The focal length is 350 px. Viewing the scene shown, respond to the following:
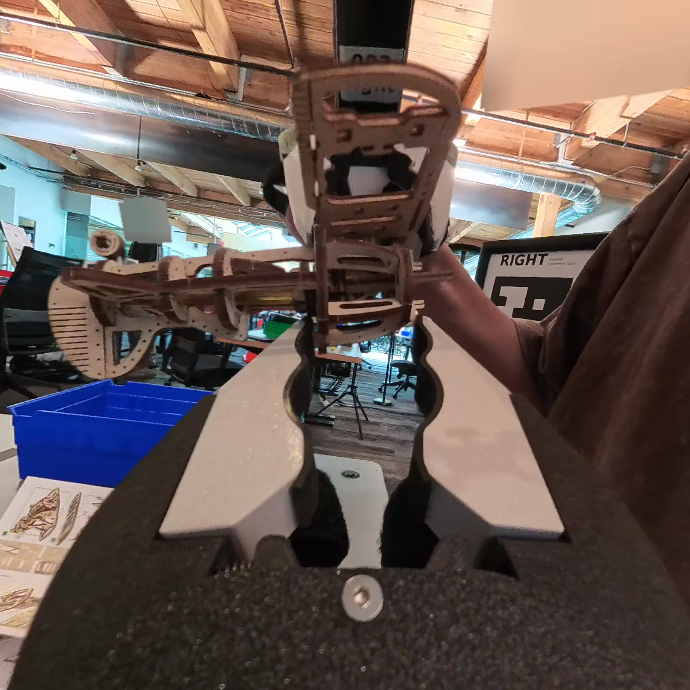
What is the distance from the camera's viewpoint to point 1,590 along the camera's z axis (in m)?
0.305

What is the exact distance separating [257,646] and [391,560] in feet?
1.301

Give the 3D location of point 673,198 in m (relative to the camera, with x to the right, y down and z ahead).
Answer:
(0.258, -0.114, 0.256)

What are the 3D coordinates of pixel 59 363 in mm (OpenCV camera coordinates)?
(-2500, 178, 3252)

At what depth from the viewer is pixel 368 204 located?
11.8 centimetres

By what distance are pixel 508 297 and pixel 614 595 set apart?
659mm

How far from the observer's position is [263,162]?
4.250 meters

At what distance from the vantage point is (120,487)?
7.2cm

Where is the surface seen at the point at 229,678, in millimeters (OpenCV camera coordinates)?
(-14, 41, 42)

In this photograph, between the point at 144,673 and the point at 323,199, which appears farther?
the point at 323,199

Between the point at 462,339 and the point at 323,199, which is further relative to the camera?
the point at 462,339

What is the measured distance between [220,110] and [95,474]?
13.390 feet

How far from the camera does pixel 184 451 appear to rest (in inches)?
3.12

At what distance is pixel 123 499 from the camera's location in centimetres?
6.9

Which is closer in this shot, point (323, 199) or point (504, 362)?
point (323, 199)

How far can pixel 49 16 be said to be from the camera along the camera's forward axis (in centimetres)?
363.6

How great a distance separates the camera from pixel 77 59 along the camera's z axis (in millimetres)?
3964

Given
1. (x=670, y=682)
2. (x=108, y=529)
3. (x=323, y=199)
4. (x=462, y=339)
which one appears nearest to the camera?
(x=670, y=682)

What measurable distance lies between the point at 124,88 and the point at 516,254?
4.531m

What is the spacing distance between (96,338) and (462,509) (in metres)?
0.130

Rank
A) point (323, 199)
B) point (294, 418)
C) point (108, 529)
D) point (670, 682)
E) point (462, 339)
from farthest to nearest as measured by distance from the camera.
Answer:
point (462, 339)
point (323, 199)
point (294, 418)
point (108, 529)
point (670, 682)

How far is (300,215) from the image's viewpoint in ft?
0.461
